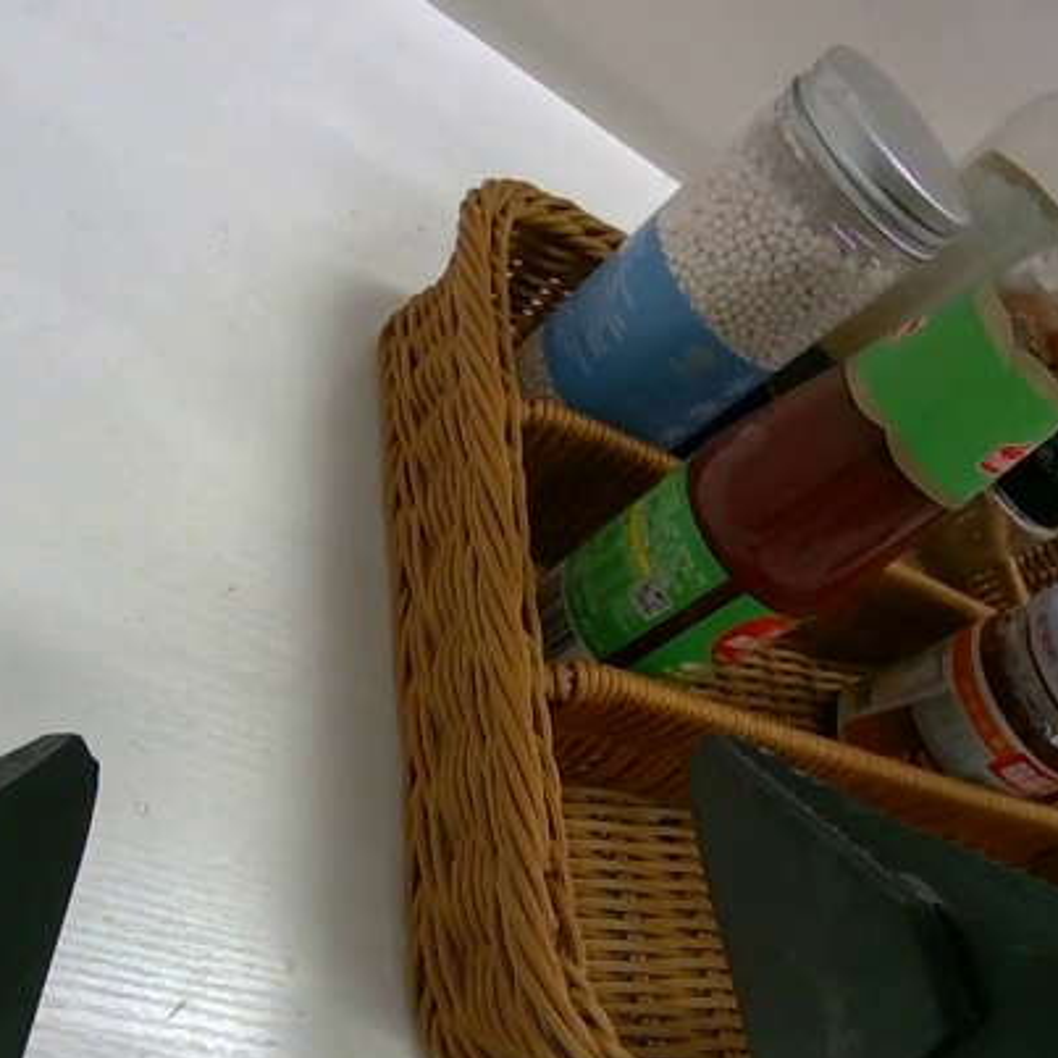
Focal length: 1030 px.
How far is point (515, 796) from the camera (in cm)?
22.5
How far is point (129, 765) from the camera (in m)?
0.244
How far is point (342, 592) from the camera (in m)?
0.302
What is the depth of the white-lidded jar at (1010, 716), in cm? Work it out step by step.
Physical size ≈ 6.0 cm
Edge pixels: (968, 628), (1048, 793)
Apparent size = √((1048 − 968)² + (793 − 628)²) = 183 px
Depth = focal length × physical size ÷ apparent size = 1030 × 6.0 ÷ 183 = 33.8 cm
